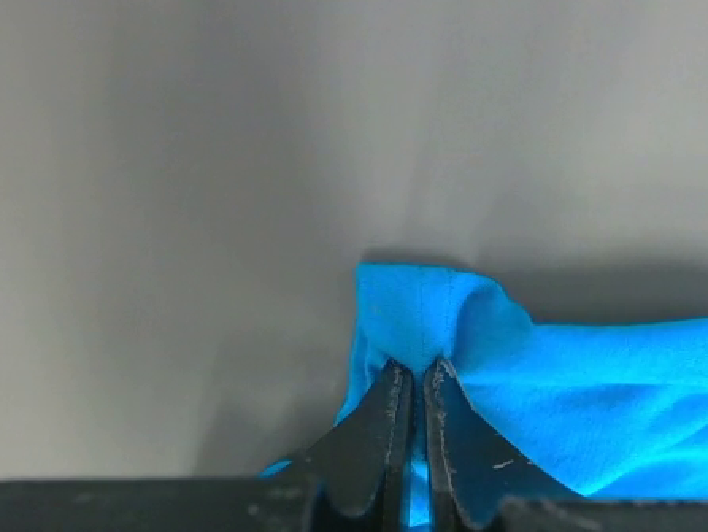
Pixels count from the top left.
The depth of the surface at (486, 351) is 14.0 centimeters.
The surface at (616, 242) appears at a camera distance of 14.0 centimeters.
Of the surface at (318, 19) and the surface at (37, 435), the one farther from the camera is the surface at (37, 435).
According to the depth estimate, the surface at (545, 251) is 14.1 centimeters from the camera.
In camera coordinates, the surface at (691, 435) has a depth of 14.6 centimeters.
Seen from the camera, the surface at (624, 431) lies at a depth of 14.4 centimeters.
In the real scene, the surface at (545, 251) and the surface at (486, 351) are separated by 2.7 centimeters, point to point.
